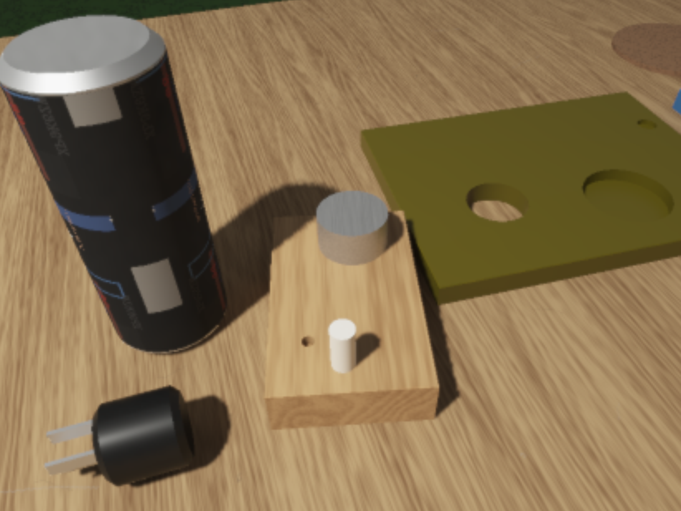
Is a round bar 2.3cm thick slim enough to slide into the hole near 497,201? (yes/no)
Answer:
yes
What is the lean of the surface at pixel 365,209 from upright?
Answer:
about 90 degrees
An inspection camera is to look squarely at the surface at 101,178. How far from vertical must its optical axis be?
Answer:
about 90 degrees
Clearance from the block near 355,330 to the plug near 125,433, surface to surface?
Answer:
about 3.0cm
